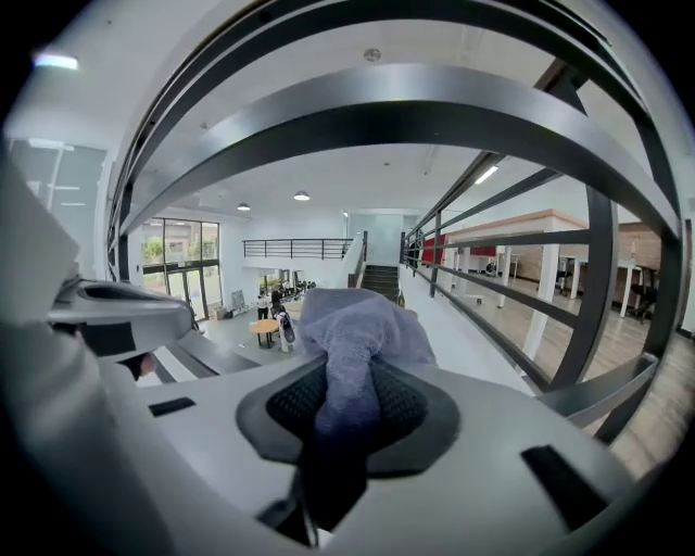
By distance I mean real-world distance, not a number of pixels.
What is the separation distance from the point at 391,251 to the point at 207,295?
29.013 feet

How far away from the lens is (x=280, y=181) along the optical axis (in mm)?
6224

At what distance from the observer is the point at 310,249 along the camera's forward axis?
699.4cm

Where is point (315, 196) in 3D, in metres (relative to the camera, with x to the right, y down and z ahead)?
(-1.373, -3.247, 6.387)

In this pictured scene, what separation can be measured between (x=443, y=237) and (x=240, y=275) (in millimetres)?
9243

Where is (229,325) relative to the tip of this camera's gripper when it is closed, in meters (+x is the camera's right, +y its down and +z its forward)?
(-5.162, 2.194, 5.943)

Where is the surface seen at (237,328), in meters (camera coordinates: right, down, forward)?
(-4.647, 2.295, 5.899)

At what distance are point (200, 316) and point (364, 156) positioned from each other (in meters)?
9.164

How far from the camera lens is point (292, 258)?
7193 millimetres

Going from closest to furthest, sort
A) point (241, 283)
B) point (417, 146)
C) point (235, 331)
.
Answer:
1. point (417, 146)
2. point (235, 331)
3. point (241, 283)

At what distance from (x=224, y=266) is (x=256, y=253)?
1.744 metres

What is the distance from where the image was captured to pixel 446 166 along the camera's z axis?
4305mm

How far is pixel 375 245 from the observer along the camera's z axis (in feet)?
25.051

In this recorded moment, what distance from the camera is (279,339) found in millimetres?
5519

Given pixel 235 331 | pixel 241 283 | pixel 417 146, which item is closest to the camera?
pixel 417 146

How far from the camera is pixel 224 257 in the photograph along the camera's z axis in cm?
680.6

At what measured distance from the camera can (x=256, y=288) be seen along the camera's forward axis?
899.3 cm

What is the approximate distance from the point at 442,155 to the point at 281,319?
688.8 cm

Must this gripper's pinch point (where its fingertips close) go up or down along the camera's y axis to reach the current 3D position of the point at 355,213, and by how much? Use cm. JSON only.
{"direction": "up", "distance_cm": 301.1}

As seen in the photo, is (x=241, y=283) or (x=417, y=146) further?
(x=241, y=283)

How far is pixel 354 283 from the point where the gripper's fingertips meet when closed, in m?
4.535

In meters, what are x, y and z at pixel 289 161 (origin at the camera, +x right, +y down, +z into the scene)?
(-2.022, -3.864, 4.795)

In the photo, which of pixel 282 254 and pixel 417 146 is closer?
pixel 417 146

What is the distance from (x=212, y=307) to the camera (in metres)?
6.364

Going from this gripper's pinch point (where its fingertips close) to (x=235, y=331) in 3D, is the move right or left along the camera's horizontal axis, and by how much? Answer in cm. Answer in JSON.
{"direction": "left", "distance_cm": 456.7}

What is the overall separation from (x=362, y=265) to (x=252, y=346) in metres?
4.785

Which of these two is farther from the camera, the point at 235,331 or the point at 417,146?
the point at 235,331
